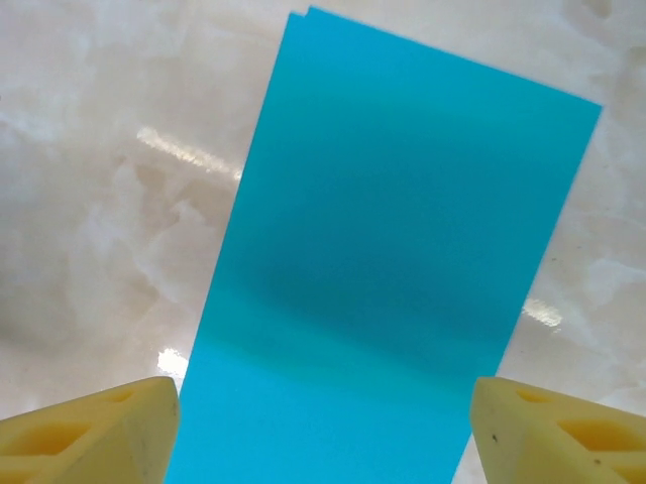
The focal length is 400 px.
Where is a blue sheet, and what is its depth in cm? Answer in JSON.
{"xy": [411, 168], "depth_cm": 12.2}
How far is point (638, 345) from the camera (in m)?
0.127
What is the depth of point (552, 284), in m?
0.125
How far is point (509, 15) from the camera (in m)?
0.116
